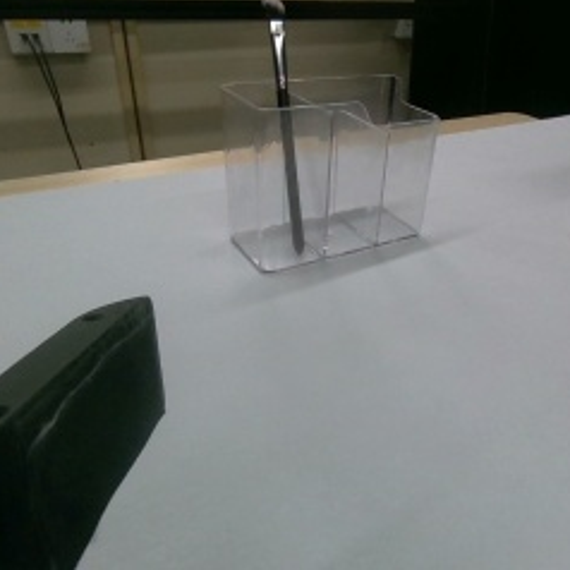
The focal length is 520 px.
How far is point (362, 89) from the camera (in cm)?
35.6
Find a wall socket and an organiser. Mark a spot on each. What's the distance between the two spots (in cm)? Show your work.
Wall socket: pixel (63, 37), depth ~ 122.4 cm
Organiser: pixel (362, 144), depth ~ 30.7 cm
Difference across the image ~ 84.9 cm
Depth difference = 122.4 - 30.7 = 91.7 cm
Straight-line distance = sqrt(difference across the image**2 + depth difference**2) = sqrt(84.9**2 + 91.7**2) = 125.0 cm
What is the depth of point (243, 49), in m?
1.520
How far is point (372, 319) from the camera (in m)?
0.290
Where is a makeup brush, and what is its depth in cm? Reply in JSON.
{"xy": [295, 207], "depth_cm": 30.4}
